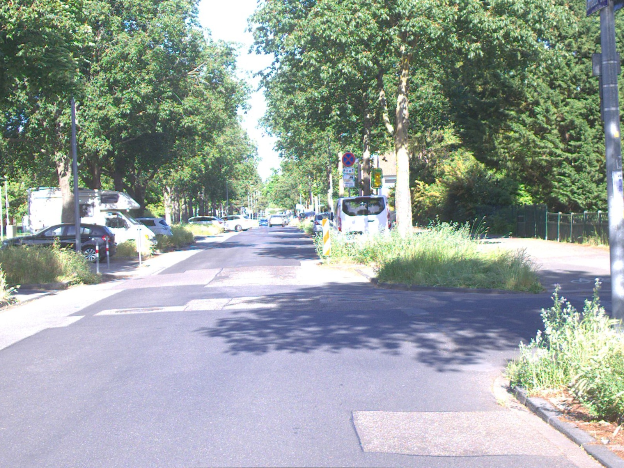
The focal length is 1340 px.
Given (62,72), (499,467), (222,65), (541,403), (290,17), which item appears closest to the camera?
(499,467)

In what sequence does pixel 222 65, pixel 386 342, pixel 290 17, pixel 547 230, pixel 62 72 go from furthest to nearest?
pixel 222 65, pixel 547 230, pixel 290 17, pixel 62 72, pixel 386 342

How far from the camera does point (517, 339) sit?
51.0ft

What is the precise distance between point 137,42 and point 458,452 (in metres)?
39.8

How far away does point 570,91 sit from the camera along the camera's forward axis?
4287cm

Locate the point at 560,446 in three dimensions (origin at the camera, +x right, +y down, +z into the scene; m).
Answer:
(1.63, 1.38, 8.79)

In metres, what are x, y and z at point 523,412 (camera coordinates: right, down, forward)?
(1.64, 1.38, 10.41)

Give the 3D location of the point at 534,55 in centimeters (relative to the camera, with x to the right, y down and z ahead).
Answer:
(596, -475, 3581)

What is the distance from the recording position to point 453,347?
14837 millimetres

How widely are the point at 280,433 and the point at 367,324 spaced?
8494 mm

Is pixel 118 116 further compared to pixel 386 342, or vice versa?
pixel 118 116

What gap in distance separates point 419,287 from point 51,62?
1084cm

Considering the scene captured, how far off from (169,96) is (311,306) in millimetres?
31023

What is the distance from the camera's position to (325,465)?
8.08 metres

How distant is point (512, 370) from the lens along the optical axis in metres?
12.8

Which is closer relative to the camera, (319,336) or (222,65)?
(319,336)

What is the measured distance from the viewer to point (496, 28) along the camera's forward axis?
32351mm

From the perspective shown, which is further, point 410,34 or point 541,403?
point 410,34

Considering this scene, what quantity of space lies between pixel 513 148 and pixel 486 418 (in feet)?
115

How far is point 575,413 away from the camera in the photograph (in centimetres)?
975

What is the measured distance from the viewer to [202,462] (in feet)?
26.9

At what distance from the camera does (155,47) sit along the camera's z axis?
4734 cm

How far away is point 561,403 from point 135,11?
41320 millimetres
